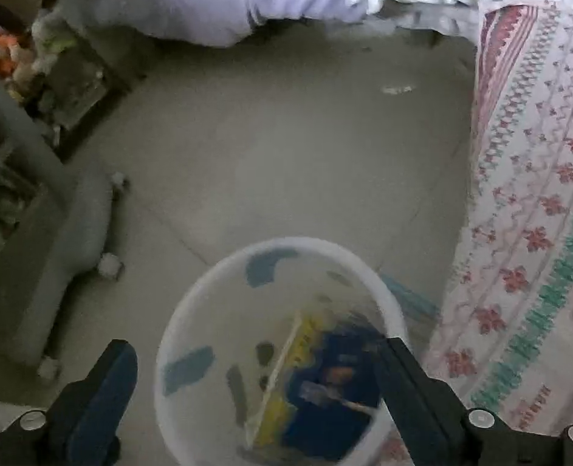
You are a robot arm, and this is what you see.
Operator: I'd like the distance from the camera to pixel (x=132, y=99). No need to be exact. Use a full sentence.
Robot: The range from the camera to pixel (x=132, y=99) is 134 centimetres.
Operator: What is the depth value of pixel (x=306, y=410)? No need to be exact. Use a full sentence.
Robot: Measured from the camera, pixel (x=306, y=410) is 29 centimetres away.
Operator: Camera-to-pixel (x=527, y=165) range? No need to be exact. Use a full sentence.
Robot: In this image, the depth of pixel (x=527, y=165) is roughly 21 centimetres.
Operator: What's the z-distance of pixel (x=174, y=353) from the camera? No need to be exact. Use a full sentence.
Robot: Pixel (x=174, y=353) lies at roughly 27 centimetres from the camera.
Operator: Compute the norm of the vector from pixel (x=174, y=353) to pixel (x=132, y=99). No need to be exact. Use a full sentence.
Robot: In the real scene, pixel (x=174, y=353) and pixel (x=132, y=99) are separated by 134 centimetres, point to point.
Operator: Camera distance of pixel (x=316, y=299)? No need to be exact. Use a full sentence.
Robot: The distance between the lens and pixel (x=316, y=299) is 34 centimetres.
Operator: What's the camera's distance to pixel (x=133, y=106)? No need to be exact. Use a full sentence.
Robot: Relative to the camera, pixel (x=133, y=106) sits at a depth of 129 centimetres.
